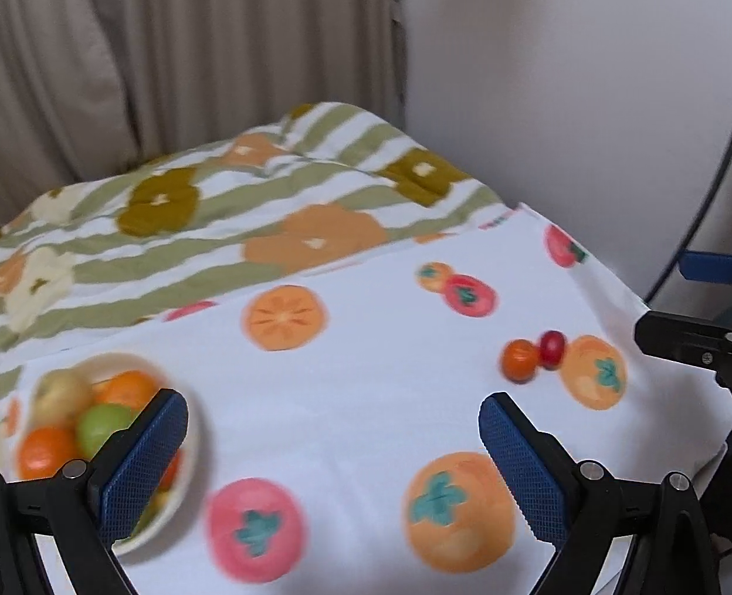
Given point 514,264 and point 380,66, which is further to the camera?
point 380,66

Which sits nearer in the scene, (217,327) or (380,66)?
(217,327)

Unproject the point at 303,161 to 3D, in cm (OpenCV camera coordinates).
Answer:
(-16.4, -36.7, 91.4)

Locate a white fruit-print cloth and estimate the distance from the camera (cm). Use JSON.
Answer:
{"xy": [338, 402], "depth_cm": 29.0}

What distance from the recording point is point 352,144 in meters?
0.98

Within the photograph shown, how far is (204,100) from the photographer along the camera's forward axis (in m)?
1.03

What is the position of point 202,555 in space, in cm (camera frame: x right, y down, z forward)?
(-11.3, 18.9, 19.2)

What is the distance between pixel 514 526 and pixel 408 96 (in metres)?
1.43

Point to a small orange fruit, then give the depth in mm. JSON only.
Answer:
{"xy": [521, 359], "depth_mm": 289}

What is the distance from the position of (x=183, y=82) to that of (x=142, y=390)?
114.1cm

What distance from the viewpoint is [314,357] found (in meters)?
0.32

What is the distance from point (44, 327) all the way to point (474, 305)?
0.82 meters

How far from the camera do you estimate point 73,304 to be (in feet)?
1.92

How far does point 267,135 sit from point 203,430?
1.06 metres

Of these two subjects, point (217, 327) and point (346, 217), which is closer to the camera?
point (217, 327)

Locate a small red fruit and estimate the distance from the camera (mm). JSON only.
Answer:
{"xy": [552, 347], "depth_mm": 303}

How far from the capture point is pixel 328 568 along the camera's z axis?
0.20 meters

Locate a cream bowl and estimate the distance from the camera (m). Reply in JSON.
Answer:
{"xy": [188, 464], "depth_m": 0.214}

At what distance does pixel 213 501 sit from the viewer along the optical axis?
0.735 feet

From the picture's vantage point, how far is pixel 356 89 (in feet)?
4.15

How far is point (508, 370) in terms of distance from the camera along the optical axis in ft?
0.97

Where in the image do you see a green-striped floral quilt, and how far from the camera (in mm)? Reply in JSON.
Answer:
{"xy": [162, 215], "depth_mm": 769}
